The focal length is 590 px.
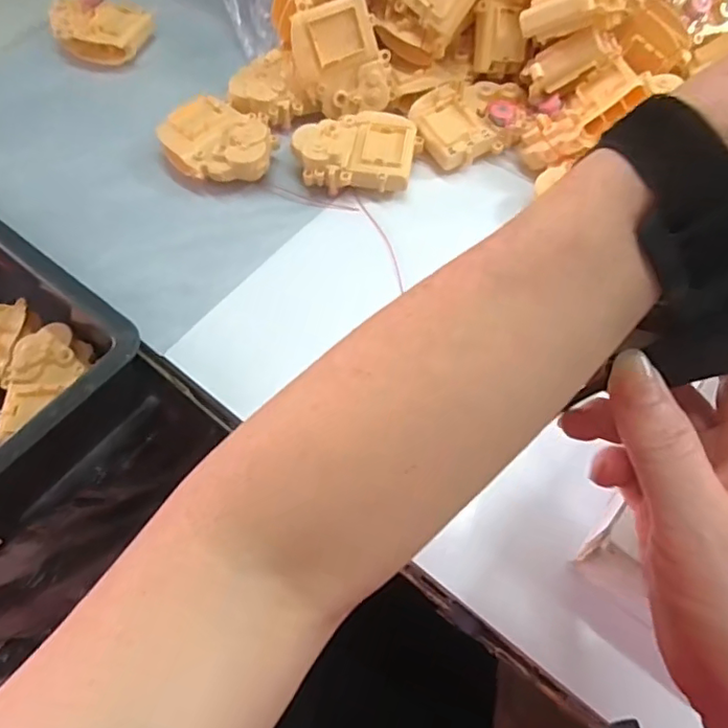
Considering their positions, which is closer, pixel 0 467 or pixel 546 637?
pixel 546 637

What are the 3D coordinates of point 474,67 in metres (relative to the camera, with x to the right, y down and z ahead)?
(0.096, -0.256, 0.509)

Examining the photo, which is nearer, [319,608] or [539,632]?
[319,608]

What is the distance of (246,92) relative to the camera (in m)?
0.503

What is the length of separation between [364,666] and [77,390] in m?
0.305

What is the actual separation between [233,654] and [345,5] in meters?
0.472

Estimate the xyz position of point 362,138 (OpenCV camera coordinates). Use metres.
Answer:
(-0.001, -0.181, 0.476)

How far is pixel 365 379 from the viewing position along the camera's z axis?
6.65 inches

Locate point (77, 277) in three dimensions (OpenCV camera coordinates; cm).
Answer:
(-21.0, -6.3, 44.2)

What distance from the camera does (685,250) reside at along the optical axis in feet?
0.533

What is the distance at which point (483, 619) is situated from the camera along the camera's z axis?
1.112ft

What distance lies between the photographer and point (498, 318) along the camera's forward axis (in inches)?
6.49

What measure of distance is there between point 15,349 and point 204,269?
157mm

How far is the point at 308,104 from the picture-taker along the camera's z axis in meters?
0.507

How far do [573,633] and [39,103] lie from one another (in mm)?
628

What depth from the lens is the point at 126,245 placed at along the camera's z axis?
47.3cm

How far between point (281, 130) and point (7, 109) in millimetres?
264

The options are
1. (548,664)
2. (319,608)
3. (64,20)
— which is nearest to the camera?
(319,608)

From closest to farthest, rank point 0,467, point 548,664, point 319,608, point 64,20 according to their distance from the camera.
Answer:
point 319,608 < point 548,664 < point 0,467 < point 64,20

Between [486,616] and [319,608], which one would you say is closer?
[319,608]

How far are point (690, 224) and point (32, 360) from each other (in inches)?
17.92

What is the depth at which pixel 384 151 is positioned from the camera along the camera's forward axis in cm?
46.9

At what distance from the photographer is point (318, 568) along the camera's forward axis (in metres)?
0.167
